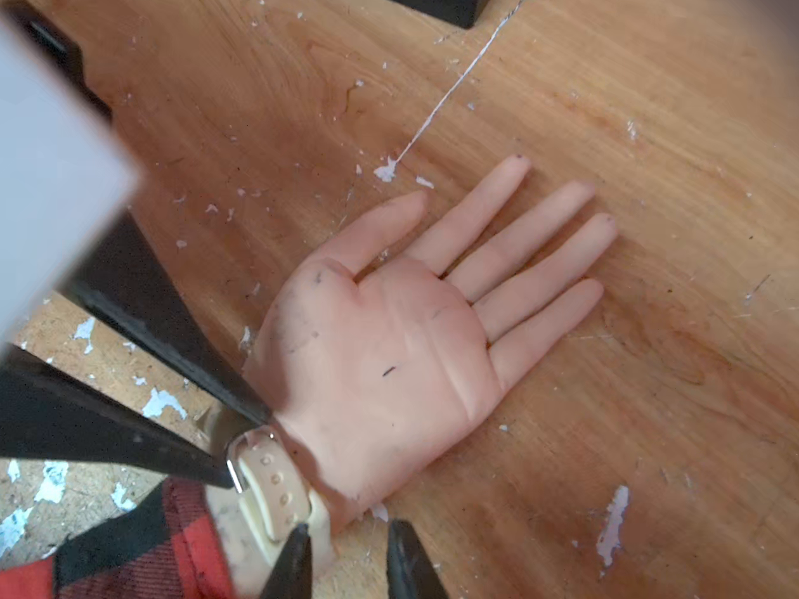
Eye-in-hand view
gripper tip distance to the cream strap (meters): 0.033
